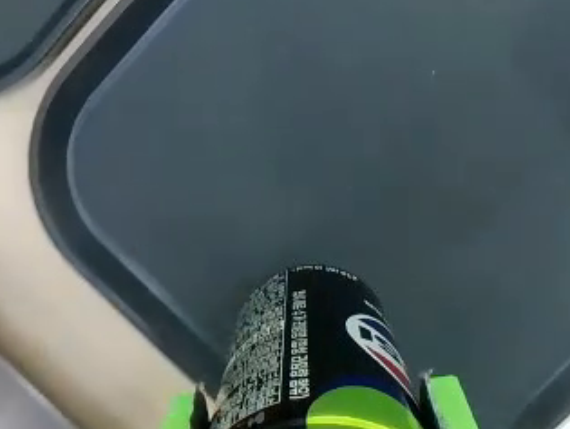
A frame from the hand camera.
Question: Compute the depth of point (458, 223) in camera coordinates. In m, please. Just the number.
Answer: 0.273

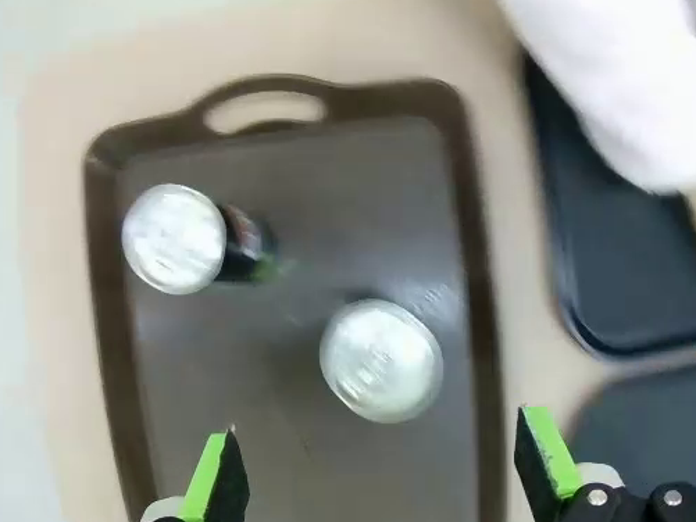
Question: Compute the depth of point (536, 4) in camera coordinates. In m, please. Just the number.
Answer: 0.248

